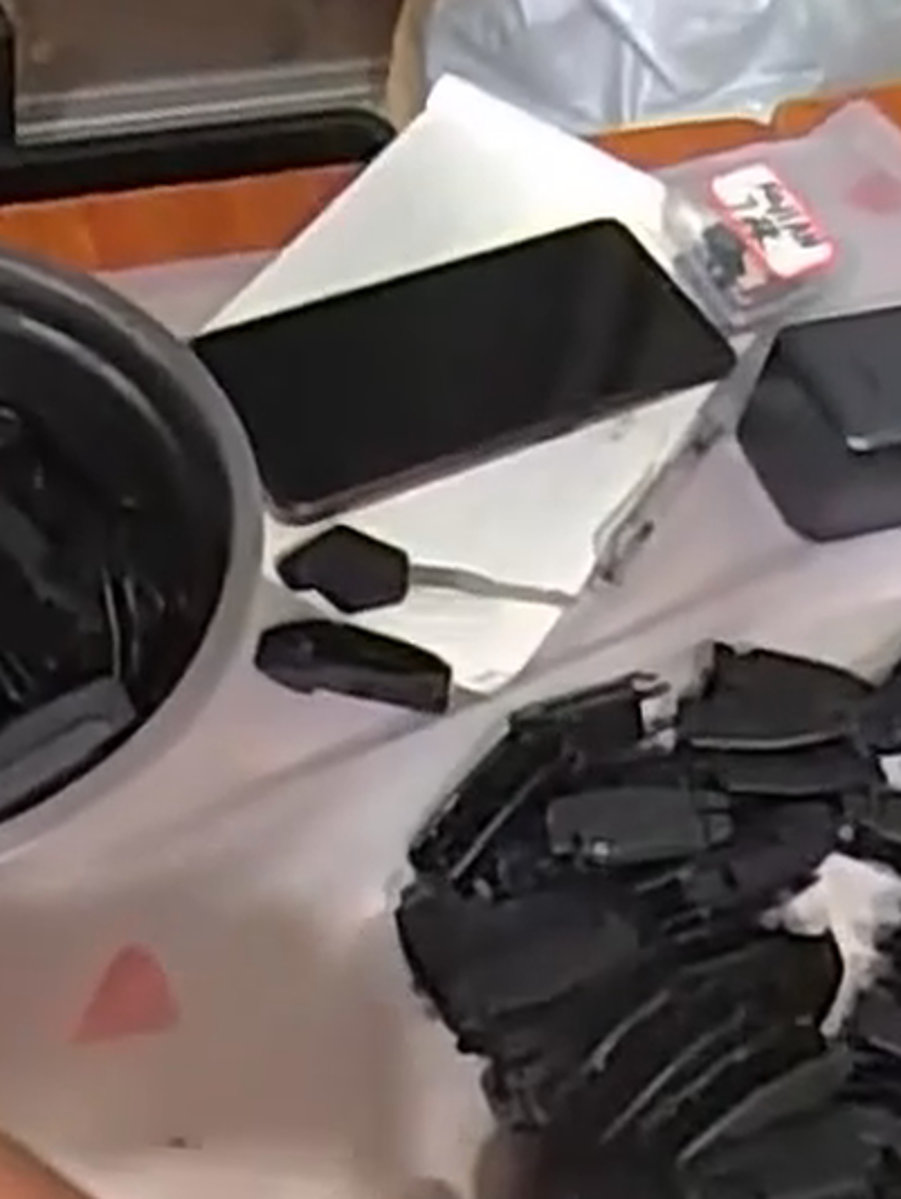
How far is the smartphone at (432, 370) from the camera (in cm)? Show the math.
Edges: (244, 431), (674, 281)
Real size across the view: about 14.8 cm
Size in the image = sqrt((674 - 244)^2 + (431 - 281)^2) = 455 px
Focal length: about 1800 px
Depth = focal length * real size / size in the image = 1800 * 14.8 / 455 = 58.5 cm
